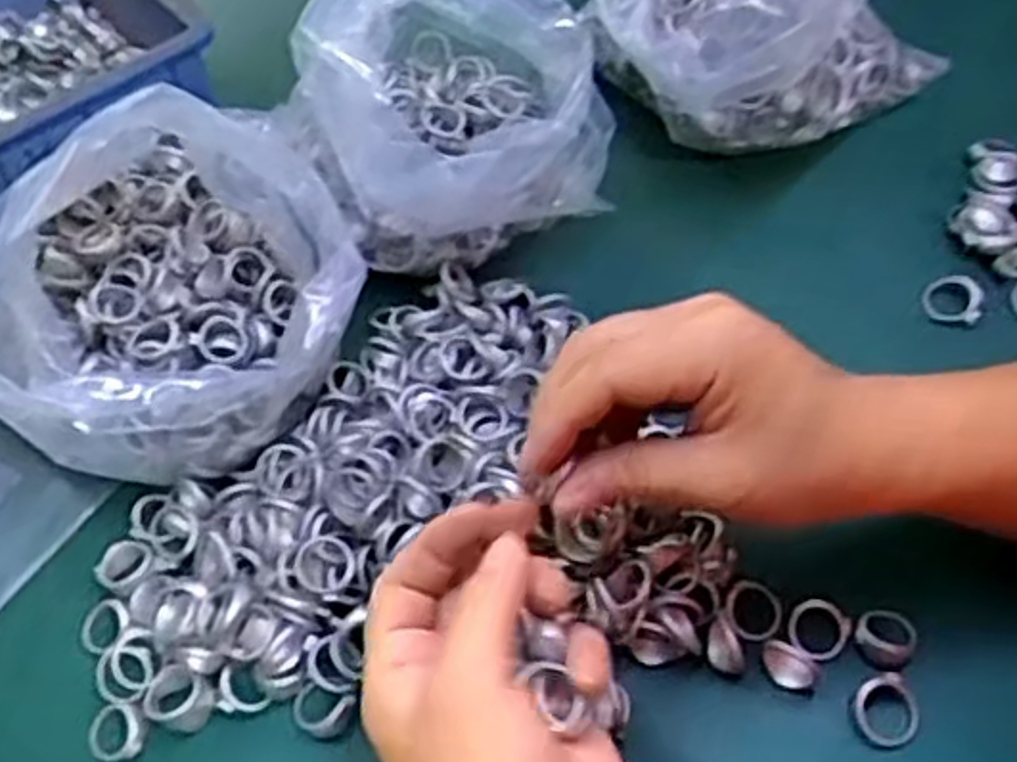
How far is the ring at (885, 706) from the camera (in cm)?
38.7
